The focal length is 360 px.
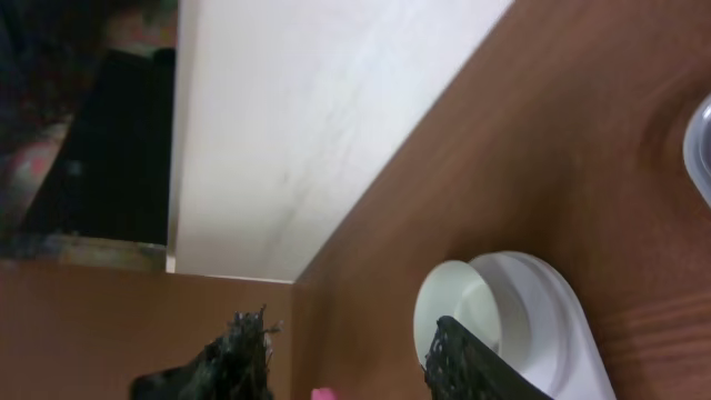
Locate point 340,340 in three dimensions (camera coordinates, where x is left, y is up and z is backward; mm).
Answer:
(25, -294, -751)

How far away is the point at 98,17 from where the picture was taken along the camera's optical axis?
9.744ft

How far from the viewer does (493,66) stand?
1.541ft

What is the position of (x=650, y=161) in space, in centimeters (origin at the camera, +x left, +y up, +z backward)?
(-23.2, 2.9, -27.8)

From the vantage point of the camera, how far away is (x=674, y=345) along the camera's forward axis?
0.244m

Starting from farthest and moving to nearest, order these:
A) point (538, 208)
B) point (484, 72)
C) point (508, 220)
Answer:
point (484, 72), point (508, 220), point (538, 208)

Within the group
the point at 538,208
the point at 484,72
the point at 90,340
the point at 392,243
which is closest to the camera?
the point at 538,208

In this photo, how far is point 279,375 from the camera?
1000 millimetres

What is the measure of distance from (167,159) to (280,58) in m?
0.847

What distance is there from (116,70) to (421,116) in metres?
1.189

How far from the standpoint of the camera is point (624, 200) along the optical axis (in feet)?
0.950

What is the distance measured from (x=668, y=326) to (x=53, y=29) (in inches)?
150.33

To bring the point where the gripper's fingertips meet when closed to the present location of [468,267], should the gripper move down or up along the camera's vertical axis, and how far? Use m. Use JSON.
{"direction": "down", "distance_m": 0.026}

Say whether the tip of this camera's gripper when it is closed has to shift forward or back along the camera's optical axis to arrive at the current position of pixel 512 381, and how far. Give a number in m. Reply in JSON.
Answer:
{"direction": "back", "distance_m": 0.034}

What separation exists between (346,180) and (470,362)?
684 millimetres

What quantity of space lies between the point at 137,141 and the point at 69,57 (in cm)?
232.8

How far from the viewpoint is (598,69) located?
0.332 metres

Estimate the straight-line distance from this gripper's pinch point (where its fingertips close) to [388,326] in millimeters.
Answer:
527

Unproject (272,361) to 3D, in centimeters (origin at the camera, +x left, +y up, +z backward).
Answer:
(22.4, -45.6, -101.1)

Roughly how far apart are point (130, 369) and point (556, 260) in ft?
3.213

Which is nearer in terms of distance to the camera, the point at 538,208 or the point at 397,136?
the point at 538,208

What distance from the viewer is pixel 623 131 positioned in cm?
30.1

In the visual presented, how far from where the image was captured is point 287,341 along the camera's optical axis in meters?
1.058

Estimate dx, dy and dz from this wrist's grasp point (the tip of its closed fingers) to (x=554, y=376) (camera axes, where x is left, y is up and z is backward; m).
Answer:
(-0.159, -0.104, -0.185)

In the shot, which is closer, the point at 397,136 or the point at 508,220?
the point at 508,220

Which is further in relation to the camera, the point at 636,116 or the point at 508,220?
the point at 508,220

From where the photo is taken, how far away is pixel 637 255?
27.5 centimetres
